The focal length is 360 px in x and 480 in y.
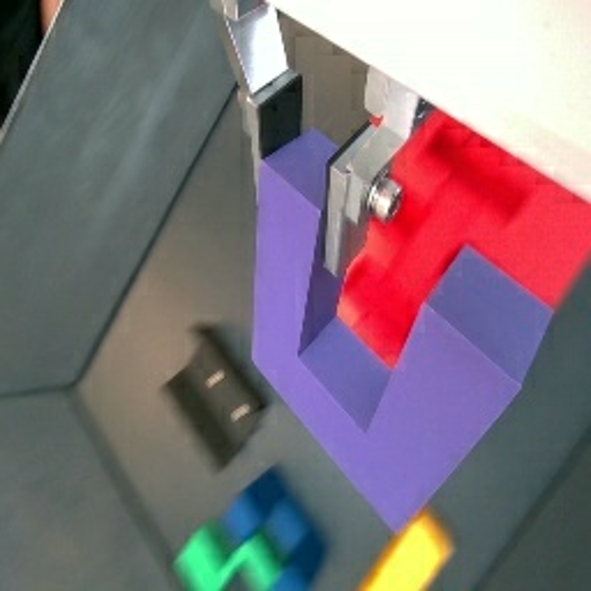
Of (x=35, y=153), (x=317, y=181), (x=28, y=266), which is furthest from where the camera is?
(x=28, y=266)

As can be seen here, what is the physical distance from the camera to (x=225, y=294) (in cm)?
50.9

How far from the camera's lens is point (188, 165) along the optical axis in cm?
53.6

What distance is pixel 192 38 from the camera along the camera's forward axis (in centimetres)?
49.4

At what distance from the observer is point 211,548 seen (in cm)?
45.5

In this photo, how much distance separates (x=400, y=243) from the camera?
0.389 meters

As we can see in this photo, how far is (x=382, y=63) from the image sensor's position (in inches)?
3.03

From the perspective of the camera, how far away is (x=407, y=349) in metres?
0.117

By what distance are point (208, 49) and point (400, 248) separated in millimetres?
341

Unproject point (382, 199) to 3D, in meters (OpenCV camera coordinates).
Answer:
(0.028, -0.022, 0.109)

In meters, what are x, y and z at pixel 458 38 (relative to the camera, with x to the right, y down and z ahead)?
(0.031, -0.035, 0.065)

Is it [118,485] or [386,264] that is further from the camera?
[118,485]

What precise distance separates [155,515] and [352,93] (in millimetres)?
520

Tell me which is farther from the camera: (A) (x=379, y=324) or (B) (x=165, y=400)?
(B) (x=165, y=400)

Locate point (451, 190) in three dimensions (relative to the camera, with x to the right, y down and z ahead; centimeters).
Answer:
(17.0, -8.2, 37.5)

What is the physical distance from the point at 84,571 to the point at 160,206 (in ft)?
1.280

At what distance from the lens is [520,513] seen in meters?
0.372

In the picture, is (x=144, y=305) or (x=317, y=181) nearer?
(x=317, y=181)

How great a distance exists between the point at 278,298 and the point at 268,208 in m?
0.033

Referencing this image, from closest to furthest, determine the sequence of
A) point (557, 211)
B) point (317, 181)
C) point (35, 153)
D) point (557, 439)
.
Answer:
point (317, 181)
point (557, 211)
point (557, 439)
point (35, 153)

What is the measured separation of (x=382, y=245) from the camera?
39.3cm

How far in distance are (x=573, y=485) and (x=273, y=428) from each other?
0.321 meters

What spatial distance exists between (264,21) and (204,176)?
0.435 meters
